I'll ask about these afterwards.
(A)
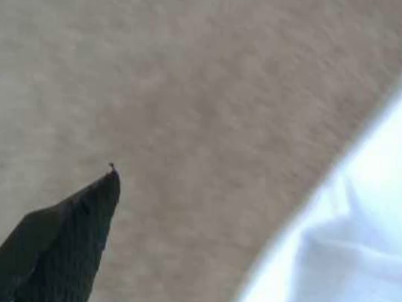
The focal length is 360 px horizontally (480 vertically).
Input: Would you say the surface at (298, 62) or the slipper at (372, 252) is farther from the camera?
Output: The surface at (298, 62).
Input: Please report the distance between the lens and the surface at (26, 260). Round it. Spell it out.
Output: Eight centimetres.
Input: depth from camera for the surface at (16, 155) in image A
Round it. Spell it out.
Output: Forty-three centimetres.
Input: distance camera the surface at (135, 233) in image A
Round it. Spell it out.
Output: Thirty-three centimetres.
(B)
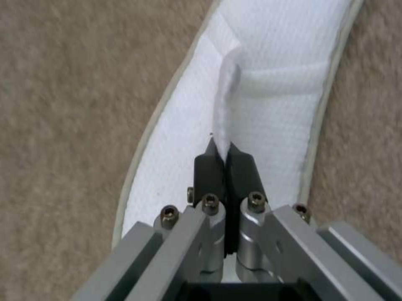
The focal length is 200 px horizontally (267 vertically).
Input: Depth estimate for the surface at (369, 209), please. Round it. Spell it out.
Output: Thirteen centimetres.
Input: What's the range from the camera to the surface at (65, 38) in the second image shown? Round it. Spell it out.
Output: Nineteen centimetres.
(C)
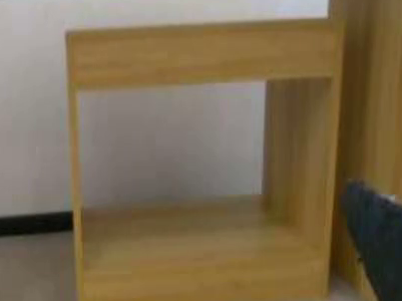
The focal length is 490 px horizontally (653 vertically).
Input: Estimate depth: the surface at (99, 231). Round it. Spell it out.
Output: One hundred twenty-four centimetres.
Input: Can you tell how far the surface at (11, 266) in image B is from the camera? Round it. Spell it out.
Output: Sixteen centimetres.
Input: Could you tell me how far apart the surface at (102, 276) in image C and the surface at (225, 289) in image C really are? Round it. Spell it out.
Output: Twenty-eight centimetres.
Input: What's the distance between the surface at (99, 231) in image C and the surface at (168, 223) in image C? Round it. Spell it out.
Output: Nineteen centimetres.
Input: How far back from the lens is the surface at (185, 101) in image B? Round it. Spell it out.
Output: Seventeen centimetres.
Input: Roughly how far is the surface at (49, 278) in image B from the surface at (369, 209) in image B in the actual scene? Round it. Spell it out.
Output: Twenty-three centimetres.
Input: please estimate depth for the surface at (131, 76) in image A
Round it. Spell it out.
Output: Thirty-nine centimetres.
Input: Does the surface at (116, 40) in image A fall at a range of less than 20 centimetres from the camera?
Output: No.
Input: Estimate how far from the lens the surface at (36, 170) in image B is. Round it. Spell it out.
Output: Seventeen centimetres.
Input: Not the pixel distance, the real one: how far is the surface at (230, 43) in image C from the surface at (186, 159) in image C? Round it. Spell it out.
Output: Fifty-five centimetres.
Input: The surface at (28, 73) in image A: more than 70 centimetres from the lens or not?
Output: No.
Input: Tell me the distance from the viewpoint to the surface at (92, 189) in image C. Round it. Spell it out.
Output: One hundred forty-nine centimetres.
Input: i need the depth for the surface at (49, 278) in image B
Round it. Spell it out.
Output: Sixteen centimetres.
